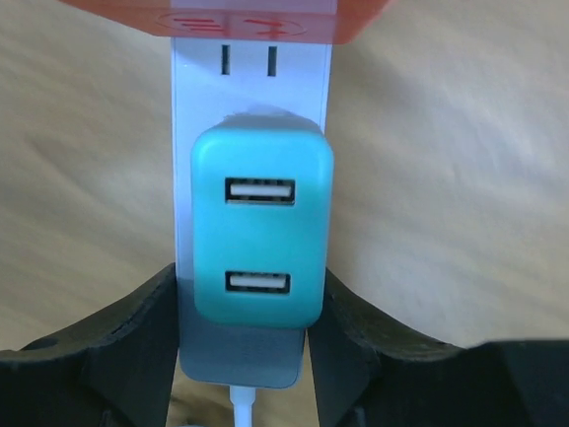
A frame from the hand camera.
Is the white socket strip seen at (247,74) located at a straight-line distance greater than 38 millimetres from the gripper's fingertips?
yes
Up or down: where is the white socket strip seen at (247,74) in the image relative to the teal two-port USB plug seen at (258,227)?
up
